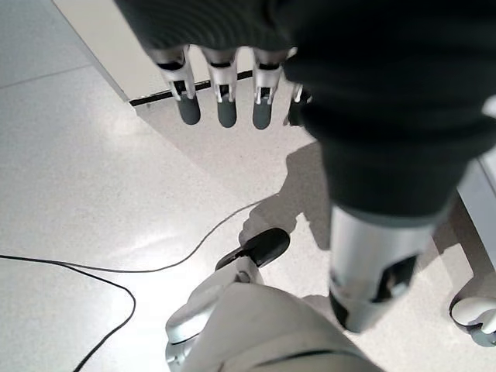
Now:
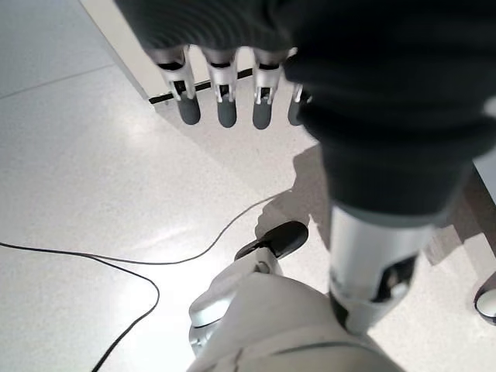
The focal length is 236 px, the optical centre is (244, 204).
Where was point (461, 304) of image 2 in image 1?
[436, 312]
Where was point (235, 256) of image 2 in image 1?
[216, 266]
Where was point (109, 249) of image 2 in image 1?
[84, 257]
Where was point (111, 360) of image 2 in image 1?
out of view
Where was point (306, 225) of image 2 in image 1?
[288, 232]
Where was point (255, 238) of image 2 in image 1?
[238, 245]
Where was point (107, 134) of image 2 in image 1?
[84, 136]
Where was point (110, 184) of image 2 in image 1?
[86, 188]
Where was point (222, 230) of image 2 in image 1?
[203, 237]
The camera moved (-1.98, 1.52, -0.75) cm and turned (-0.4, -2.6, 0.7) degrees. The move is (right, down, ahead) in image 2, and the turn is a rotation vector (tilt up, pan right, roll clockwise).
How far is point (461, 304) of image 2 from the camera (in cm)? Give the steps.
In image 1: (436, 312)
Lens distortion: small
Corrected for the turn = (436, 312) rotated by (0.4, 2.6, -0.7) degrees = (455, 312)
Shift in y = 312 - 304 = 8 px, too small to triangulate
Depth ≈ 57.0 cm
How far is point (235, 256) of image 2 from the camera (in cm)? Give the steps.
In image 1: (216, 266)
Lens distortion: small
Corrected for the turn = (216, 266) rotated by (0.4, 2.6, -0.7) degrees = (228, 264)
Shift in y = 264 - 256 = 8 px, too small to triangulate
Depth ≈ 61.4 cm
